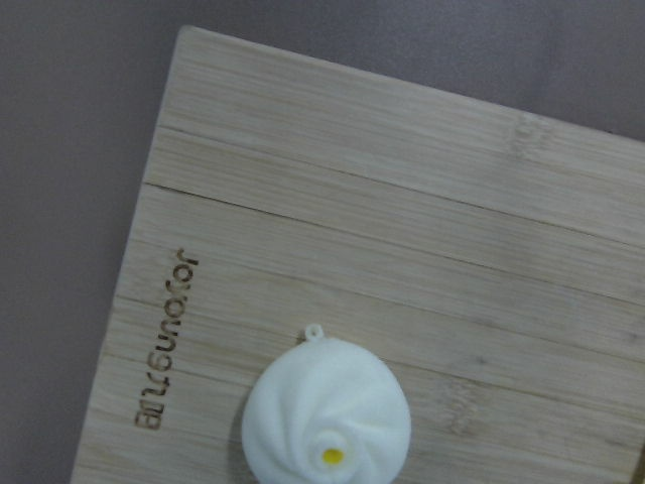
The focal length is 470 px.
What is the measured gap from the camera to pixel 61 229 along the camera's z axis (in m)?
0.192

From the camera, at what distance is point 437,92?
0.186m

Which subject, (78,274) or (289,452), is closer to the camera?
(289,452)

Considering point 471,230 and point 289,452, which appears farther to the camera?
point 471,230

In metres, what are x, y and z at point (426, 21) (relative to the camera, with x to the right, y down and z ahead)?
(0.044, -0.093, 0.199)

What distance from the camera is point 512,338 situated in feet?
0.613

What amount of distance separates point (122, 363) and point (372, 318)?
0.099 metres

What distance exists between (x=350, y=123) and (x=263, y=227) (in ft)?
0.176

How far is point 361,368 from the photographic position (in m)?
0.161

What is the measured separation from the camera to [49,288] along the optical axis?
19.2 cm

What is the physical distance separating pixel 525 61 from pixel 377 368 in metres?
0.144

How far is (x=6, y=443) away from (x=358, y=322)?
153mm

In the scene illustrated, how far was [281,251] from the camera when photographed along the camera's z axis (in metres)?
0.183

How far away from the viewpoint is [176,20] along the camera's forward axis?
0.637 feet

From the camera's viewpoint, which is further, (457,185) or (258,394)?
(457,185)

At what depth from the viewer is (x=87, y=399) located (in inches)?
7.55

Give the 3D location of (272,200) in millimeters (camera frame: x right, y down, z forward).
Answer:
(-20, -16, 183)

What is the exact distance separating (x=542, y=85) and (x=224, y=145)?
5.41 inches

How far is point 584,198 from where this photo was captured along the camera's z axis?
0.616ft

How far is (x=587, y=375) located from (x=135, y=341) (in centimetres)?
18.0

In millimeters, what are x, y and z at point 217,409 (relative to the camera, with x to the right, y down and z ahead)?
(-42, 66, 182)
